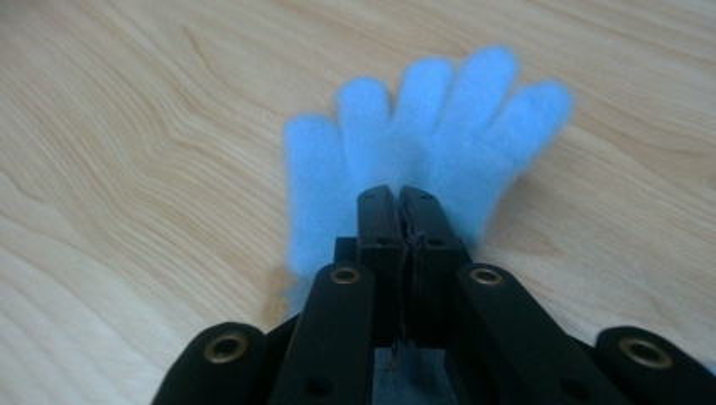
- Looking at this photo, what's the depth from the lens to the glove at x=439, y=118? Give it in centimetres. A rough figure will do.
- 13 centimetres
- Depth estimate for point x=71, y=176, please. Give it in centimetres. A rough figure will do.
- 14 centimetres
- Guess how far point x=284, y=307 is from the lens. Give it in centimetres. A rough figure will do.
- 11 centimetres
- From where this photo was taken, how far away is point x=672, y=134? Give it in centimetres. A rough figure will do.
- 13 centimetres
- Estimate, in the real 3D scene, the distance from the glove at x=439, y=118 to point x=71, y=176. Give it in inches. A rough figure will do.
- 6 inches
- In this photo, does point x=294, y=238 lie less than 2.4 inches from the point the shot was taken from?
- no
